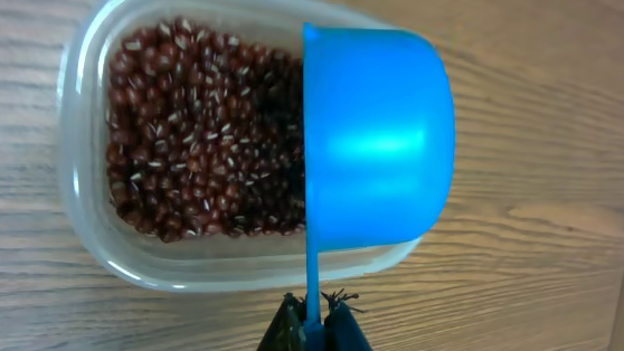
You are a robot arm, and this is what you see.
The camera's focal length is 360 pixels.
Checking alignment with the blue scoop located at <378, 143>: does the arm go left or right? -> right
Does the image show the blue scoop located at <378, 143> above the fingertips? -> yes
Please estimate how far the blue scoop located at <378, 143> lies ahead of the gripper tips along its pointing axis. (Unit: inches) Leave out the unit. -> 0.8
